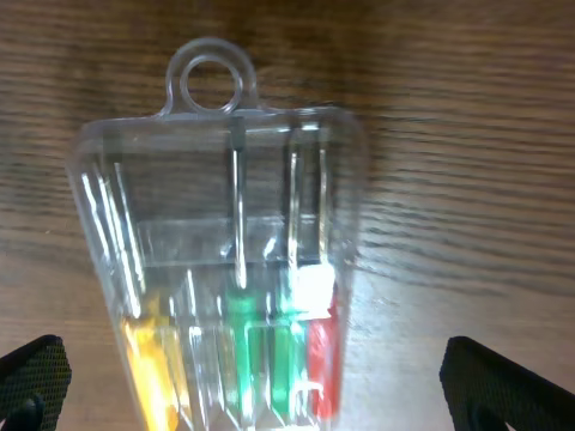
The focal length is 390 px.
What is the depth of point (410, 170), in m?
0.11
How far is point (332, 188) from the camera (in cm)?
11.6
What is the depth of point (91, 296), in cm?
13.3
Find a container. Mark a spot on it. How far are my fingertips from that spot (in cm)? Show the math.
Where the fingertips would meet: at (252, 356), depth: about 9.5 cm
Container: at (217, 190), depth: about 11.5 cm
Ahead = object depth - fingertip depth = 11.5 - 9.5 = 2.0 cm
Right of the fingertips: about -1.0 cm
Down from the fingertips: about -4.2 cm
Straight-line distance = sqrt(ahead^2 + right^2 + down^2) = sqrt(2.0^2 + (-1.0)^2 + (-4.2)^2) = 4.8 cm
